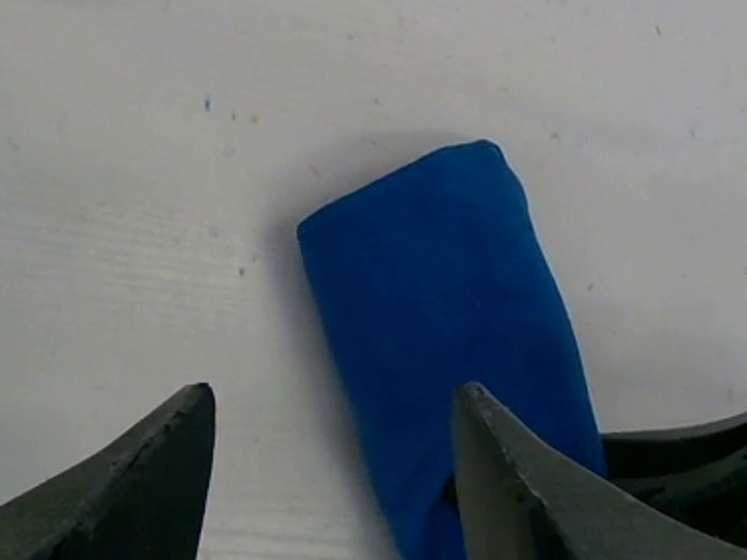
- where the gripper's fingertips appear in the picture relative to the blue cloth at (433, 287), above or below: below
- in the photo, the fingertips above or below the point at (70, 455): above
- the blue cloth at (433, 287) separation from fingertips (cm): 12.9
